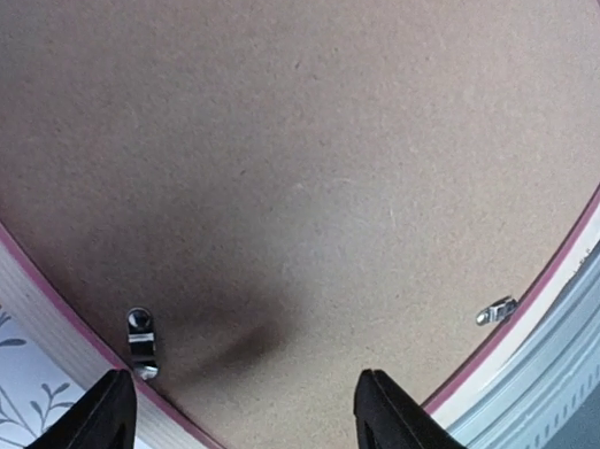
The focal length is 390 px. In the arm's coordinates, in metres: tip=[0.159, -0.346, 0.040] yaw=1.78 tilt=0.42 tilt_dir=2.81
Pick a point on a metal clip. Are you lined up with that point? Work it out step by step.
Metal clip: at (502, 308)
Where the gripper would land: (227, 347)
Error right in the image: about 0.120 m
Error up in the image: about -0.002 m
Image right, in the arm's axes = (cos(yaw), sin(yaw)) = (cos(1.78), sin(1.78)) = (-0.208, 0.978)
Image up, in the arm's axes = (-sin(yaw), cos(yaw)) = (-0.978, -0.208)
Move = error right * image right + error up * image up = 0.120 * (-0.208, 0.978) + (-0.002) * (-0.978, -0.208) = (-0.023, 0.118) m
Goal = tip + move = (0.159, -0.346) + (-0.023, 0.118) = (0.136, -0.228) m
Distance to move = sqrt((-0.023)^2 + 0.118^2) = 0.120 m
Lined up (within 0.02 m)? 0.120 >= 0.02, so no
